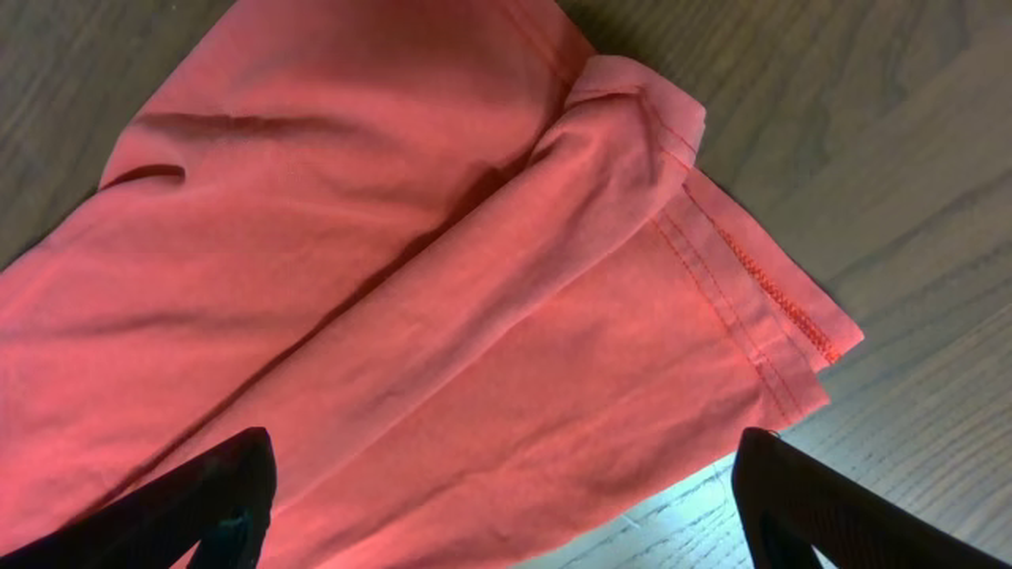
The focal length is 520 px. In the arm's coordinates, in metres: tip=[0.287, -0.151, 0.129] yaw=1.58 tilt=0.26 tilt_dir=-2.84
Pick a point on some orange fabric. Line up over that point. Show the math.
Orange fabric: at (405, 260)
Going straight down, the gripper lands at: (526, 305)
Error right in the image ≈ -0.056 m
Error up in the image ≈ 0.020 m
Image right, in the arm's axes = (cos(yaw), sin(yaw)) = (cos(1.58), sin(1.58)) = (-0.009, 1.000)
Image up, in the arm's axes = (-sin(yaw), cos(yaw)) = (-1.000, -0.009)
Move = error right * image right + error up * image up = -0.056 * (-0.009, 1.000) + 0.020 * (-1.000, -0.009) = (-0.019, -0.056) m
New position = tip + move = (0.287, -0.151) + (-0.019, -0.056) = (0.268, -0.207) m
Length of the move = sqrt((-0.019)^2 + (-0.056)^2) = 0.059 m
Lined up already (within 0.02 m)? 0.059 >= 0.02, so no
